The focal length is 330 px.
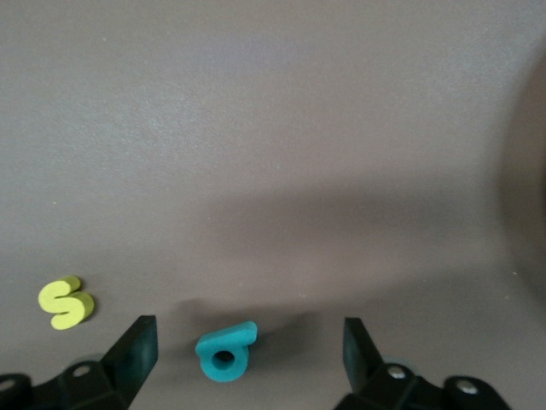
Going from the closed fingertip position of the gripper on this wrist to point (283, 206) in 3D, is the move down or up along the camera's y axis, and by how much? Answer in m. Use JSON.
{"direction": "up", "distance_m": 0.060}

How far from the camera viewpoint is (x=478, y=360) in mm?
172

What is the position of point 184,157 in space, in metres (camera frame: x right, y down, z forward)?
(-0.045, -0.024, 0.164)

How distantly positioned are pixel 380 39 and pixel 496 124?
0.231 feet

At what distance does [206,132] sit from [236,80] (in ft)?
0.096

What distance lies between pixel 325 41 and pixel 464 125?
7.9cm

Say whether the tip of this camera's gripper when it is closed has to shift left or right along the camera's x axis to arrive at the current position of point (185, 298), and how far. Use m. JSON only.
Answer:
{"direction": "left", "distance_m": 0.036}

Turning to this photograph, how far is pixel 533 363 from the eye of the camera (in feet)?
0.561

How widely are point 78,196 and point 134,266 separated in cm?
4.5

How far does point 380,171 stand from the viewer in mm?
163

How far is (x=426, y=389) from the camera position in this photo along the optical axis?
4.07 inches

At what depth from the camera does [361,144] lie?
0.162 m

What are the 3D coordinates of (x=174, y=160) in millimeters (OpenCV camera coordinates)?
(-50, -23, 164)

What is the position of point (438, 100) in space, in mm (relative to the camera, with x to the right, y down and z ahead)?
(80, -51, 159)

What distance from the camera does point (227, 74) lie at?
160 mm

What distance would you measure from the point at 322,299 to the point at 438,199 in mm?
77

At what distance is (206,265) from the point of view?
169 mm

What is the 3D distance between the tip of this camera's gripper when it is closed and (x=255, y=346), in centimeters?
1.6

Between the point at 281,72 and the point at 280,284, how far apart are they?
10.6 cm

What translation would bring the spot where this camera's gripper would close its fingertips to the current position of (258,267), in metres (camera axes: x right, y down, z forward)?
(0.002, -0.028, 0.005)

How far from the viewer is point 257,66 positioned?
0.523 feet

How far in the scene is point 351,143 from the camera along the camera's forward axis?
16.2 centimetres
